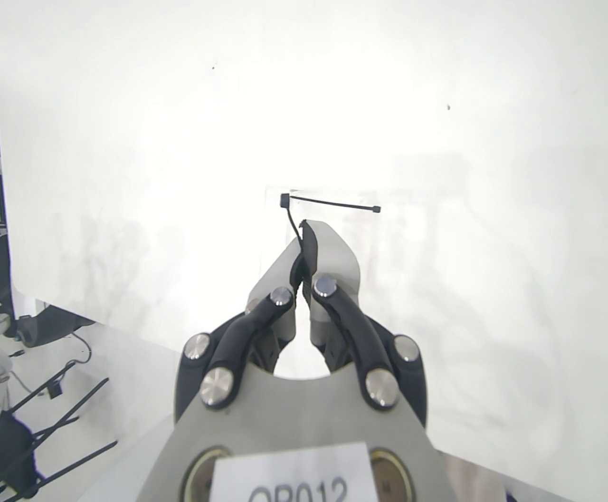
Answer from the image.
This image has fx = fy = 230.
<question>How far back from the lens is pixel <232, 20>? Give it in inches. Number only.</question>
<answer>8.8</answer>
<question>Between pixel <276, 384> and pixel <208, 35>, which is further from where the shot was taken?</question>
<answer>pixel <208, 35></answer>
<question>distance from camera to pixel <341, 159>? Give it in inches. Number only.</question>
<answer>8.0</answer>
